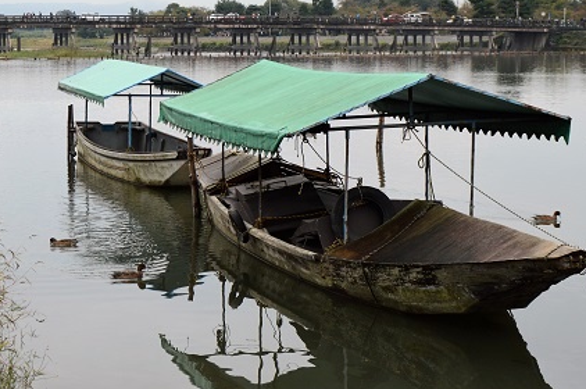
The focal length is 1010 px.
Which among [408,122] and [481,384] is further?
[408,122]

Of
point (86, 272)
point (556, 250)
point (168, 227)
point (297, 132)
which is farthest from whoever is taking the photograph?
point (168, 227)

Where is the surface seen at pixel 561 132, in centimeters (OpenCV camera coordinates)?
(442, -102, 1685)

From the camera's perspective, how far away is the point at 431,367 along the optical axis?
1368 cm

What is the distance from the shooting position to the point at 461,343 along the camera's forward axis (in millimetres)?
14300

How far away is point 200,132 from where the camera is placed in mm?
19546

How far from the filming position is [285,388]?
13051 mm

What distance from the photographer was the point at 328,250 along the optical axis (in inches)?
615

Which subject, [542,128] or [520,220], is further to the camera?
[520,220]

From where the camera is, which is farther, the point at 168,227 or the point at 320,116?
the point at 168,227

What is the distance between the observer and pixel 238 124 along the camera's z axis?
17.4 meters

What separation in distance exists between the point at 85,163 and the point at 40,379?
63.2ft

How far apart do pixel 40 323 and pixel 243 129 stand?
454 centimetres

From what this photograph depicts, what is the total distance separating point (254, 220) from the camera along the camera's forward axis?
18755mm

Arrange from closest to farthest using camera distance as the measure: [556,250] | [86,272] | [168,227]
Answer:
[556,250] → [86,272] → [168,227]

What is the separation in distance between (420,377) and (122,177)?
15972mm

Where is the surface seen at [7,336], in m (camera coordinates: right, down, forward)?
(-4.01, 2.00, 14.16)

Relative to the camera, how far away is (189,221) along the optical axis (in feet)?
76.3

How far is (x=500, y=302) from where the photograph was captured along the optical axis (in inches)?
538

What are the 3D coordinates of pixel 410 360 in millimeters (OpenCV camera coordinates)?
(1600, 2265, 13979)

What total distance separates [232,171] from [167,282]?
5.06 m

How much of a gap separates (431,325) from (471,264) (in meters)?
1.80

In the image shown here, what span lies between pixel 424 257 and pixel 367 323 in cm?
138
